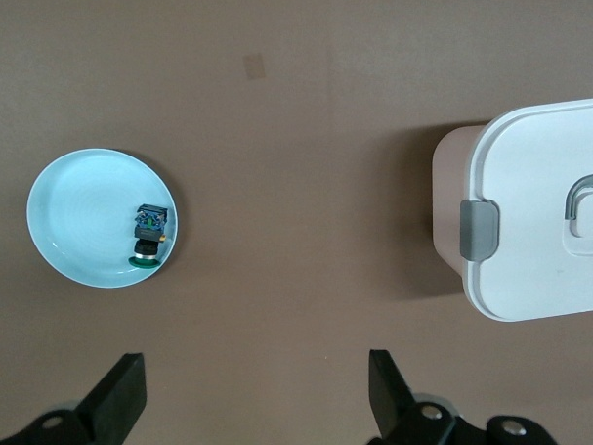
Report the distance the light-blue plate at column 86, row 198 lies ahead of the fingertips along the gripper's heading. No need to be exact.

328 millimeters.

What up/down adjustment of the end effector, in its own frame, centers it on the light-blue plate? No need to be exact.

Up: 55 millimeters.

